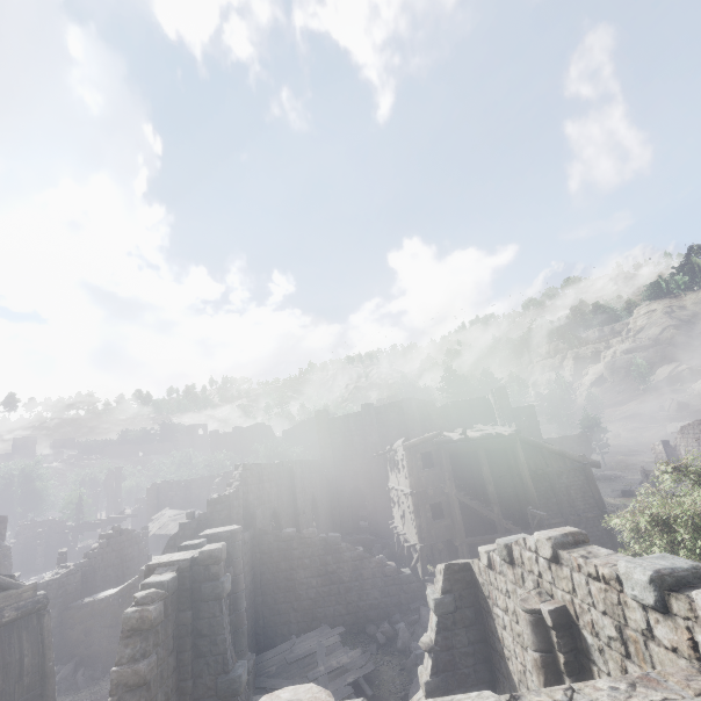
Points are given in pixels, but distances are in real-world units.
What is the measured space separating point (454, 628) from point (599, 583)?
7.13 metres

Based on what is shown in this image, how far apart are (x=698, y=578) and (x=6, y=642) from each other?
52.9ft

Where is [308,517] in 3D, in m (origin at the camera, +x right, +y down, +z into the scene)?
(-3.37, 13.54, 29.41)

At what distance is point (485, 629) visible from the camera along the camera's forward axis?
10.8 metres

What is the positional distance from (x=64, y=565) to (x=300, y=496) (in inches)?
555

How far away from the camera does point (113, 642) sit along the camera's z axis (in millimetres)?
17883

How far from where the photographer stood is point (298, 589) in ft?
62.4

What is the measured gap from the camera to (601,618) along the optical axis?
18.6ft

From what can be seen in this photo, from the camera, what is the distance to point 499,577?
368 inches

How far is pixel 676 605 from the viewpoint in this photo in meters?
4.32

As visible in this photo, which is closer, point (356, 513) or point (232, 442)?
point (356, 513)

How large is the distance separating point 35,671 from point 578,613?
14883mm

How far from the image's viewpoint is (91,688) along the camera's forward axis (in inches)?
651

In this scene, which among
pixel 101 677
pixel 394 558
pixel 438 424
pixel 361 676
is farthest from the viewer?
pixel 438 424

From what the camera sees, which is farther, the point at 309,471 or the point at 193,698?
the point at 309,471

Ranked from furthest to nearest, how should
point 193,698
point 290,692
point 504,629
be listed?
point 193,698
point 504,629
point 290,692

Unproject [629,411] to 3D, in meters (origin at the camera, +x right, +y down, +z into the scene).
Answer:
(58.97, 13.53, 77.83)

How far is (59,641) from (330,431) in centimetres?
2439

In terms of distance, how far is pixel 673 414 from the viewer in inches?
2605

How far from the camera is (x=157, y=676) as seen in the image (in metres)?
9.03

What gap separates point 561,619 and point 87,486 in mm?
83219

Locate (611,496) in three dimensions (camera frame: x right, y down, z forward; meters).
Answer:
(27.57, 15.74, 38.83)

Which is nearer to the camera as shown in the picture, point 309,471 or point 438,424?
point 309,471
